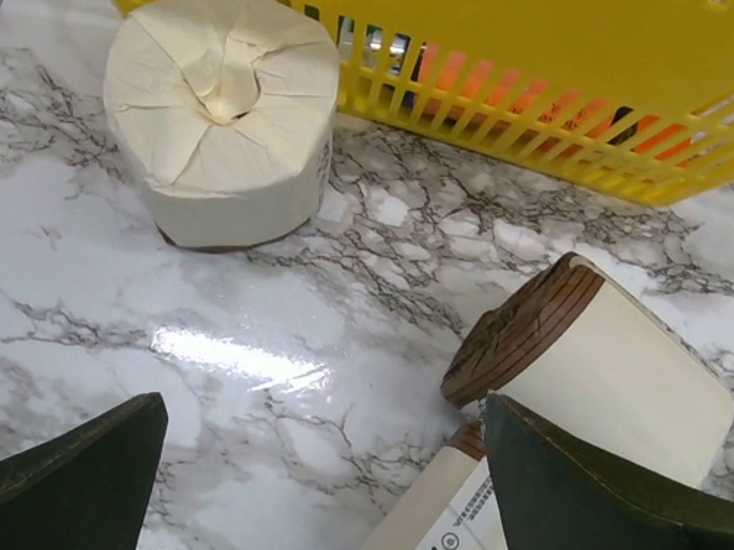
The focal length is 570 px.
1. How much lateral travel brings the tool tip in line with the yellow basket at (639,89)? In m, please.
right 0.149 metres
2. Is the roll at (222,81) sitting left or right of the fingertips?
left
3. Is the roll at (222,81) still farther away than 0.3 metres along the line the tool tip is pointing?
no
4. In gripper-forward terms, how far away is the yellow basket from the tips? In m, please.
0.188 metres
